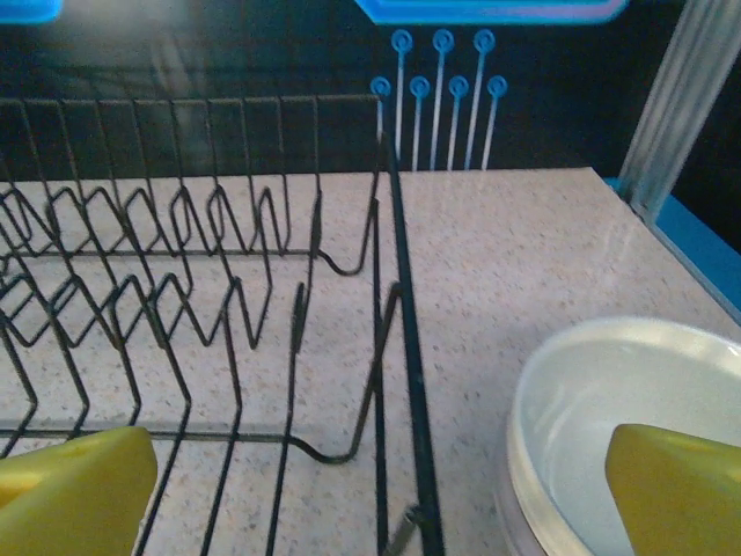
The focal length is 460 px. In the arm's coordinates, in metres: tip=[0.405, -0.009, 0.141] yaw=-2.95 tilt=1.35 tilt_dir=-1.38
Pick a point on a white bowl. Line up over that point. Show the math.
White bowl: at (606, 373)
Going straight down, the gripper lands: below the picture
Gap right in the picture ≈ 0.099 m
Gap up in the picture ≈ 0.075 m
Picture right, in the arm's axes = (cos(yaw), sin(yaw)) = (cos(-2.95), sin(-2.95)) = (-0.982, -0.190)
Picture up, in the arm's axes = (-sin(yaw), cos(yaw)) = (0.190, -0.982)
Move = gap right × picture right + gap up × picture up = 0.099 × (-0.982, -0.190) + 0.075 × (0.190, -0.982) = (-0.083, -0.092) m
Goal = tip + move = (0.405, -0.009) + (-0.083, -0.092) = (0.322, -0.101) m
Length of the move = √((-0.083)² + (-0.092)²) = 0.124 m
Lined up already (within 0.02 m)? 0.124 ≥ 0.02, so no
